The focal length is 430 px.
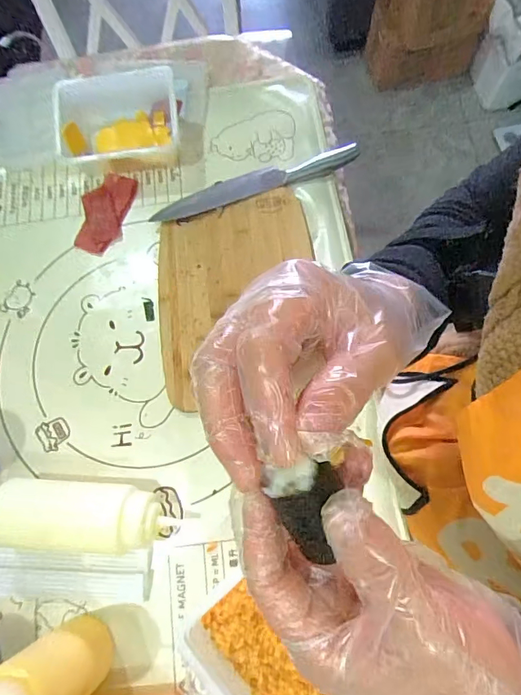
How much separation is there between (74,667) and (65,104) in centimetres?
65.0

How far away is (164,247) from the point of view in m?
0.561

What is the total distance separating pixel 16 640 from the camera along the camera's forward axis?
44.5 centimetres

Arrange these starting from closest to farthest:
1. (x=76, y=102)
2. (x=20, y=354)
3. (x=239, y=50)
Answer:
(x=20, y=354), (x=76, y=102), (x=239, y=50)

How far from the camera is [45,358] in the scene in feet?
1.747

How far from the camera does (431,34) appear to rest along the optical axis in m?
1.493

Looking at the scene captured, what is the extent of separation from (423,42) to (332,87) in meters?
0.339

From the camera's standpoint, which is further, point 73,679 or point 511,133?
point 511,133

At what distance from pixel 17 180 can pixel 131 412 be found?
0.378 metres

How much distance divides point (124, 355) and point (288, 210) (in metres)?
0.277

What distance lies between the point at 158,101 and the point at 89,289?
0.282m

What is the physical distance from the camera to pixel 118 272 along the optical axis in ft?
1.842

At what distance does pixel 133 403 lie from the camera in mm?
511

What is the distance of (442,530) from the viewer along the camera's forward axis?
1.089 feet

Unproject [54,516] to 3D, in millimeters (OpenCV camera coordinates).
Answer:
(-205, 168, 431)

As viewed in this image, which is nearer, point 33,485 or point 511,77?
point 33,485

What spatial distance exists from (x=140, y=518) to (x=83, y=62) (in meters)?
0.672

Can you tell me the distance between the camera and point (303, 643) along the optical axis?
0.158 metres

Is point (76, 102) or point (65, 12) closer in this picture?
point (76, 102)

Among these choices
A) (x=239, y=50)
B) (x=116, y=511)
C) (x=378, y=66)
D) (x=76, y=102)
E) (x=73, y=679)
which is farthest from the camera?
(x=378, y=66)

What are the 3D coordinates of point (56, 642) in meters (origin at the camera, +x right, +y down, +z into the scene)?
(-0.179, 0.259, 0.379)

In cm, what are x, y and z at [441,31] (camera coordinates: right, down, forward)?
(62.7, -109.1, 149.6)

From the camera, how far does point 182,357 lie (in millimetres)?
513
